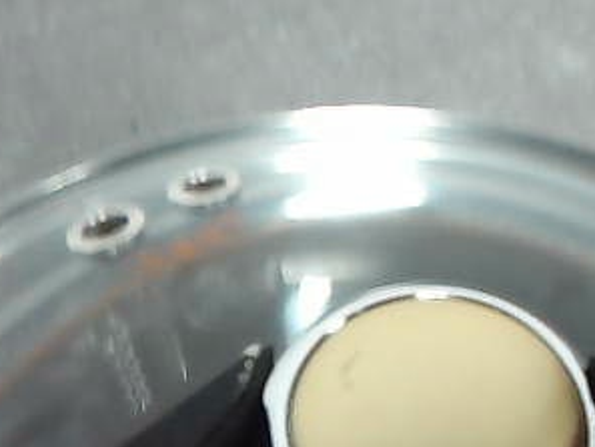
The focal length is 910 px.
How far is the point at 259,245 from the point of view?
21.7cm

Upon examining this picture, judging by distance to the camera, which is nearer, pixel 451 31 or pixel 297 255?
pixel 297 255

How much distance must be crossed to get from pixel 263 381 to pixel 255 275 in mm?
97

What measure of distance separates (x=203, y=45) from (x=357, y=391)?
35.4cm

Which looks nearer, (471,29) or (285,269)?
(285,269)

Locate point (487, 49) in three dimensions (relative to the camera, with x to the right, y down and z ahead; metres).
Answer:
(0.093, -0.086, 0.437)

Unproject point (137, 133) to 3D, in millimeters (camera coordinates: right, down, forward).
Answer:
(-70, -40, 415)

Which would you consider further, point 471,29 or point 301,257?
point 471,29

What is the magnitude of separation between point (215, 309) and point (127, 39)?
266 millimetres

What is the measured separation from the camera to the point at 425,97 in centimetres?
42.0

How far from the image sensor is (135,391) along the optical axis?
20.7 centimetres

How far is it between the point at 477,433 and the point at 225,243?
11.9cm

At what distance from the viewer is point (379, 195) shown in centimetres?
22.0

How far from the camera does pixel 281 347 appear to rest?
20.9 cm

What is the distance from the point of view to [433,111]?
415mm

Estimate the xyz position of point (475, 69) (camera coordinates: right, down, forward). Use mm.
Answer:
(85, -75, 429)

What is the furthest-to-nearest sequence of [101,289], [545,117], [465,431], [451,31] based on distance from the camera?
[451,31], [545,117], [101,289], [465,431]

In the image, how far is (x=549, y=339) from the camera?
114 mm

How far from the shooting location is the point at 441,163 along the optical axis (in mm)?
222

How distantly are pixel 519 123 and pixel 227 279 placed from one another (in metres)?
0.234

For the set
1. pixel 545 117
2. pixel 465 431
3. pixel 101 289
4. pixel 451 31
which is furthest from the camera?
pixel 451 31

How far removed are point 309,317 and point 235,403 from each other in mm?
100

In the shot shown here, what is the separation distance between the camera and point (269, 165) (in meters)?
0.223
